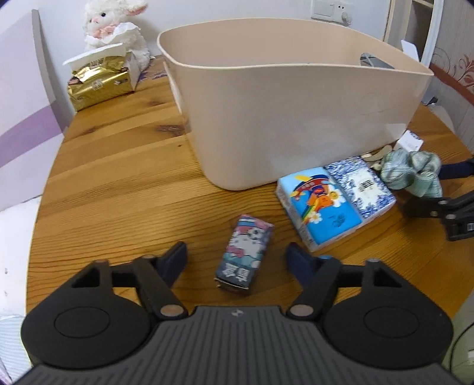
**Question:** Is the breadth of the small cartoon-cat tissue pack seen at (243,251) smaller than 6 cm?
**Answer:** yes

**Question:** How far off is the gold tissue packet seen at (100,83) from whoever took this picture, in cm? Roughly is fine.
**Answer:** Estimated at 31 cm.

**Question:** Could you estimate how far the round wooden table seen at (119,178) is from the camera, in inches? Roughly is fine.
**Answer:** Roughly 8 in.

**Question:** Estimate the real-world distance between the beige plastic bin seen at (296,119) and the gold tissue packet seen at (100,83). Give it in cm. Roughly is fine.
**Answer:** Roughly 37 cm.

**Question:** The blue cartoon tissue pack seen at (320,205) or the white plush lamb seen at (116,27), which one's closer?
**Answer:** That would be the blue cartoon tissue pack.

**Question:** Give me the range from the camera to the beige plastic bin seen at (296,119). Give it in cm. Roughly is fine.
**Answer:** Roughly 13 cm.

